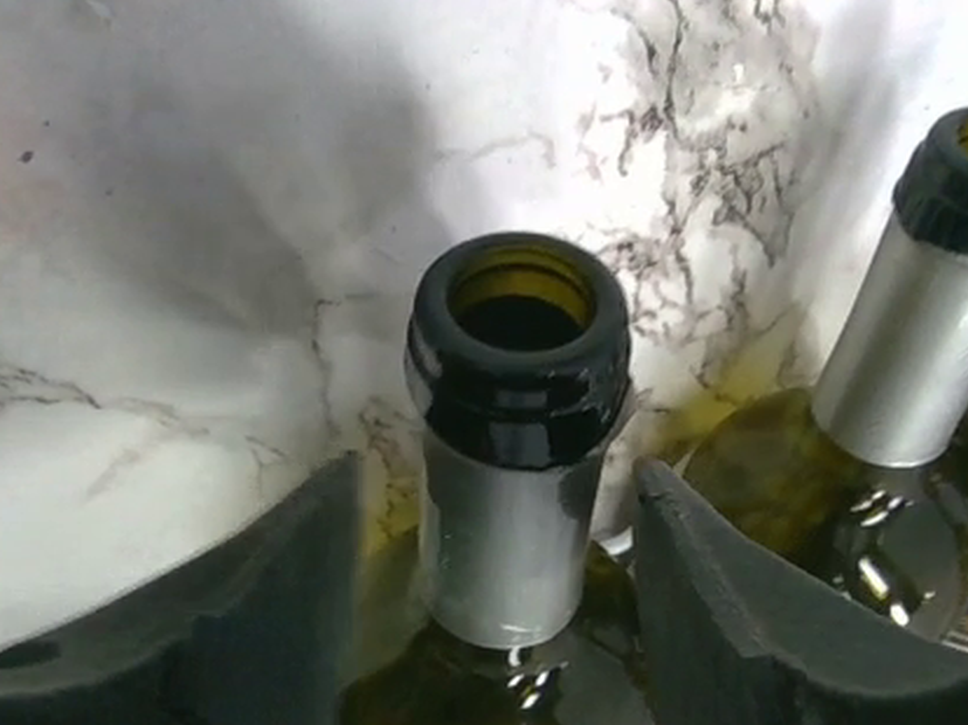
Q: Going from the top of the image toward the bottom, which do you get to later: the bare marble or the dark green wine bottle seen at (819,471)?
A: the dark green wine bottle
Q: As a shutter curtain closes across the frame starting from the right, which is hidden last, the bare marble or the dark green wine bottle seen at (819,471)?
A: the bare marble
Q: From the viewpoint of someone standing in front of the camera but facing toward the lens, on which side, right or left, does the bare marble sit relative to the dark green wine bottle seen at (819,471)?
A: right
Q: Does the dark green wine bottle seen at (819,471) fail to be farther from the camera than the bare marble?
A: no
